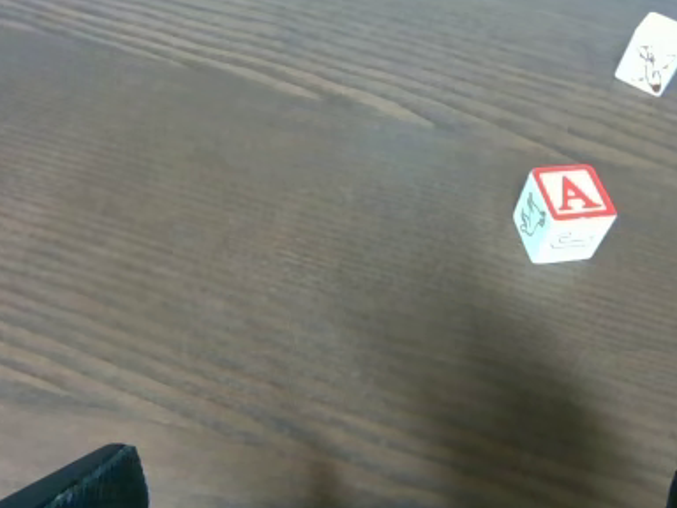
Q1. will need to grip the block located at (565,214), how wide is it
A. 177 mm
B. 42 mm
C. 86 mm
D. 20 mm
A1. B.

